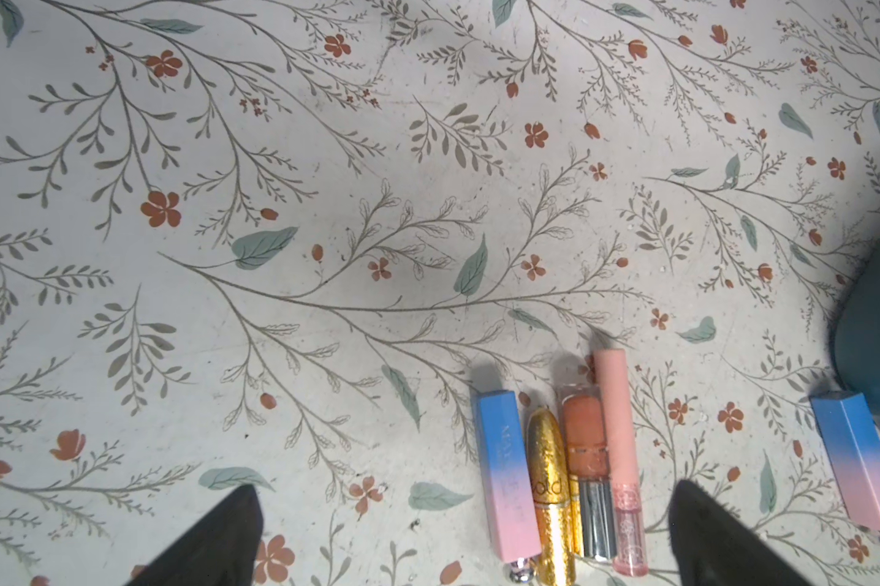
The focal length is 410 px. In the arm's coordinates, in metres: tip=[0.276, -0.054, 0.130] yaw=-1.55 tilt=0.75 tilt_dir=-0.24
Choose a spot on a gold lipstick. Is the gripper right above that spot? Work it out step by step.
Gold lipstick: pixel (545, 444)
Where the gripper would land: (408, 437)
Offset right in the image ≈ 0.066 m
Offset up in the image ≈ -0.003 m
Image right, in the arm's axes = (cos(yaw), sin(yaw)) = (cos(-1.55), sin(-1.55)) = (0.021, -1.000)
Image up, in the arm's axes = (-sin(yaw), cos(yaw)) = (1.000, 0.021)
Move = offset right × image right + offset up × image up = 0.066 × (0.021, -1.000) + (-0.003) × (1.000, 0.021) = (-0.002, -0.066) m
Goal = tip + move = (0.276, -0.054) + (-0.002, -0.066) = (0.274, -0.120) m
Distance to move = √((-0.002)² + (-0.066)²) = 0.066 m
Lined up (within 0.02 m)? 0.066 ≥ 0.02, so no
